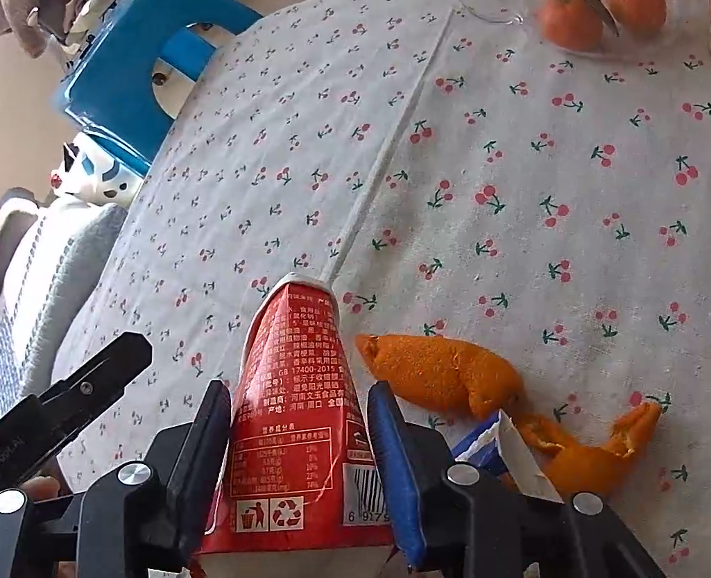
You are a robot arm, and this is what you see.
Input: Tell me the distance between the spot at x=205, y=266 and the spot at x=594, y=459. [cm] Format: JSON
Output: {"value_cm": 29.6}
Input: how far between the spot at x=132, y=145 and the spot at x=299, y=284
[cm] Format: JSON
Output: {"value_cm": 54.9}
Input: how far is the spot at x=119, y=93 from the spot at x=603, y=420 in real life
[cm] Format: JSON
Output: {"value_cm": 65.2}
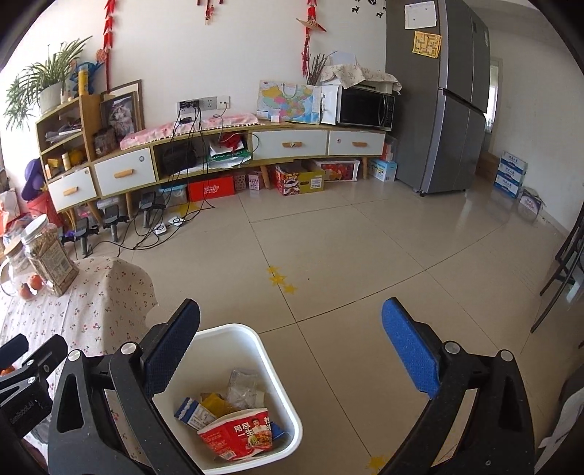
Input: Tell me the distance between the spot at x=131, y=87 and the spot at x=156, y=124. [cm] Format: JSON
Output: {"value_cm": 32.8}
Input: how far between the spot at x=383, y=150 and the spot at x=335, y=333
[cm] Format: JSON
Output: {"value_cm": 142.7}
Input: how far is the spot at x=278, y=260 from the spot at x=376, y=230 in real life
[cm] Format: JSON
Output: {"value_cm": 51.7}
